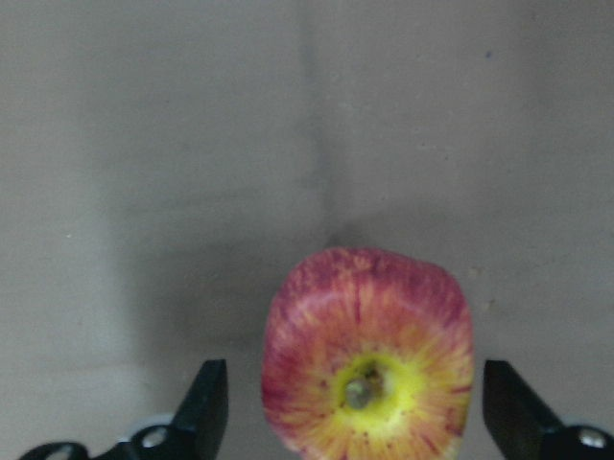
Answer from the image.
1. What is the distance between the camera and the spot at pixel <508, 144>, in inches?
That's 6.4in.
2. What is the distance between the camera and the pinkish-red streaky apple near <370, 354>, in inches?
That's 4.4in.
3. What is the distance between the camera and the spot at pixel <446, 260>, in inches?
That's 6.7in.
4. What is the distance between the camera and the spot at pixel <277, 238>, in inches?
That's 6.8in.
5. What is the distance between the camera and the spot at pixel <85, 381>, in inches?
That's 7.3in.
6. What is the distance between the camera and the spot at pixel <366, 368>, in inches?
That's 4.4in.
